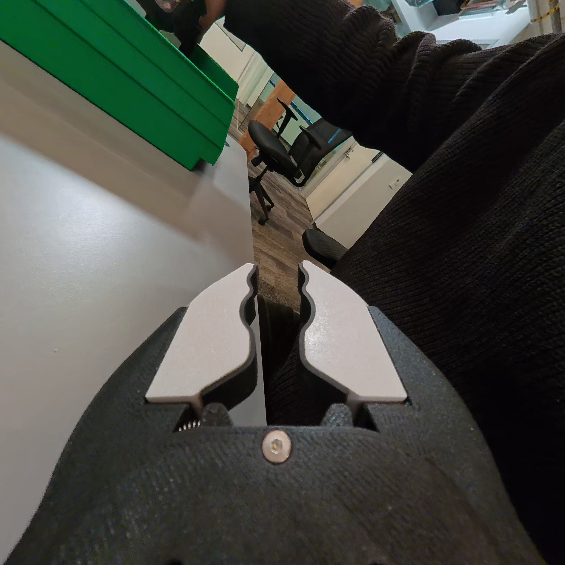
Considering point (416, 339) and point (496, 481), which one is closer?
point (496, 481)

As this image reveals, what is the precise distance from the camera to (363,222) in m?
3.199

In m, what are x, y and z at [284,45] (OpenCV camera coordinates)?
(0.003, -0.314, 0.317)

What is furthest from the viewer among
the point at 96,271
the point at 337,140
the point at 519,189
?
the point at 337,140

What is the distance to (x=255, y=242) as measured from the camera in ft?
6.296

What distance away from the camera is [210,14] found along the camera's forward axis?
318mm

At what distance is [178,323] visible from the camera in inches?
3.38

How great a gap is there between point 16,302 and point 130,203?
12.3 cm

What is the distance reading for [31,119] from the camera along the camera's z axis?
0.631 ft

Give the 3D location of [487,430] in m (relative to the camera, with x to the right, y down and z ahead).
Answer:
(0.128, 0.092, 0.151)

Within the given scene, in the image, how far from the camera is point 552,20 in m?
1.807

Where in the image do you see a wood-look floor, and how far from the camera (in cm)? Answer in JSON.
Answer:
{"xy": [279, 231], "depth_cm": 239.6}

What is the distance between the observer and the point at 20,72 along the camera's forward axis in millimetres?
216

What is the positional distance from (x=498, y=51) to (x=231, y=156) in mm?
402

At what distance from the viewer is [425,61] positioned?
0.946 feet

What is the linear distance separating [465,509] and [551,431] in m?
0.150

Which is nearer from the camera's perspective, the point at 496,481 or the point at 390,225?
the point at 496,481

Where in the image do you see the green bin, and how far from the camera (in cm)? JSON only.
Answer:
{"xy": [118, 73], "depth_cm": 24.5}

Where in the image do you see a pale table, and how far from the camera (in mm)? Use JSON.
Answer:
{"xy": [87, 244], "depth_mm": 160}

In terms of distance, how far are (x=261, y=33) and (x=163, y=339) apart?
428 millimetres

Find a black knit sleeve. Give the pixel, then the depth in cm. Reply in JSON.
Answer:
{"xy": [347, 67], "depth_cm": 31.2}
